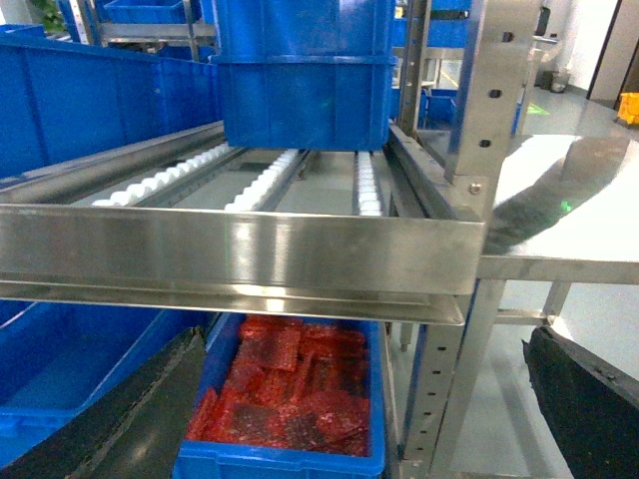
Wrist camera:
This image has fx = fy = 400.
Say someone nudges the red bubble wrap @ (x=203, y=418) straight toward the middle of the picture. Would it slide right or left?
right
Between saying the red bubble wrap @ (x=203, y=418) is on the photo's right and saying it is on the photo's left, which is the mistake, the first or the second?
the first
